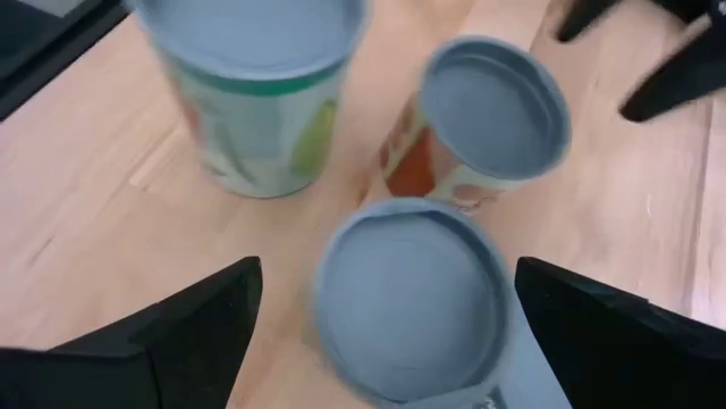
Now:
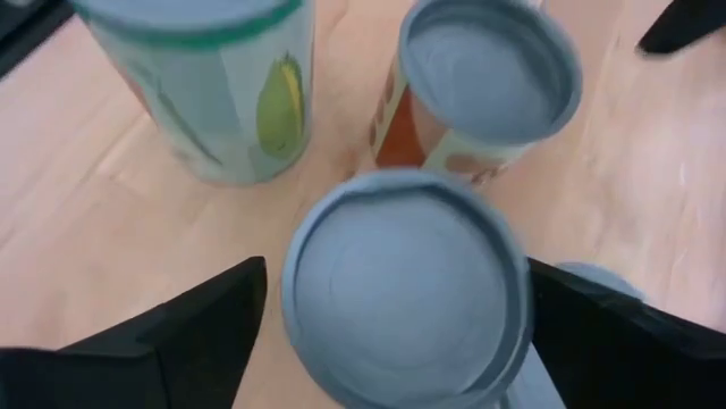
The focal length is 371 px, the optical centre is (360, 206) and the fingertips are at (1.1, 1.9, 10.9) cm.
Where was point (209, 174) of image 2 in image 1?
[237, 188]
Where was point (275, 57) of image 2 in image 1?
[320, 102]
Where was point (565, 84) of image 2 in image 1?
[557, 127]
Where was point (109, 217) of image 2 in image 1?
[142, 226]
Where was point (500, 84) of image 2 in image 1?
[503, 122]
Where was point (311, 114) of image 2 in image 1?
[333, 139]
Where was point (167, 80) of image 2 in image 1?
[226, 114]
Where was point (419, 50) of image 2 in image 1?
[438, 91]
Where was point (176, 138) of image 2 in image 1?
[217, 158]
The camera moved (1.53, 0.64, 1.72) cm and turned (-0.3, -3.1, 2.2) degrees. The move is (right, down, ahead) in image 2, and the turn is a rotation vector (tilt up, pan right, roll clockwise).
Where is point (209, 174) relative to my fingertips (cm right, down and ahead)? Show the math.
Match in image 1: (237, 188)
Lens distortion: small
Corrected for the turn = (237, 188) rotated by (0.3, 3.1, -2.2) degrees = (258, 191)
Parallax in x = 258 - 209 = 49 px
Pixels from centre = 258 - 360 = -102 px
Depth = (focal length * move right - pixels from centre * move ahead) / parallax = (371 * 1.53 - (-102) * 1.72) / 49 = (567.63 - (-175.44)) / 49 = 743.07 / 49 = 15.2 cm
Right of the camera = (x - centre x) * depth / focal length = (209 - 360) * 15.2 / 371 = -6.2 cm
Down from the camera = (y - centre y) * depth / focal length = (174 - 206) * 15.2 / 371 = -1.3 cm
Offset = (right, down, depth) - fingertips = (-6.2, -1.3, 15.2) - (1.1, 1.9, 10.9) = (-7.3, -3.2, 4.3) cm
If I closed now, would that point be between the fingertips? no
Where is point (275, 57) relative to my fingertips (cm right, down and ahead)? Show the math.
Match in image 1: (320, 102)
Lens distortion: small
Corrected for the turn = (320, 102) rotated by (0.3, 3.1, -2.2) degrees = (336, 102)
Parallax in x = 336 - 275 = 61 px
Pixels from centre = 336 - 360 = -24 px
Depth = (focal length * move right - pixels from centre * move ahead) / parallax = (371 * 1.53 - (-24) * 1.72) / 61 = (567.63 - (-41.28)) / 61 = 608.91 / 61 = 10.0 cm
Right of the camera = (x - centre x) * depth / focal length = (275 - 360) * 10.0 / 371 = -2.3 cm
Down from the camera = (y - centre y) * depth / focal length = (57 - 206) * 10.0 / 371 = -4.0 cm
Offset = (right, down, depth) - fingertips = (-2.3, -4.0, 10.0) - (1.1, 1.9, 10.9) = (-3.4, -5.9, -0.9) cm
If I closed now, would that point be between the fingertips? no
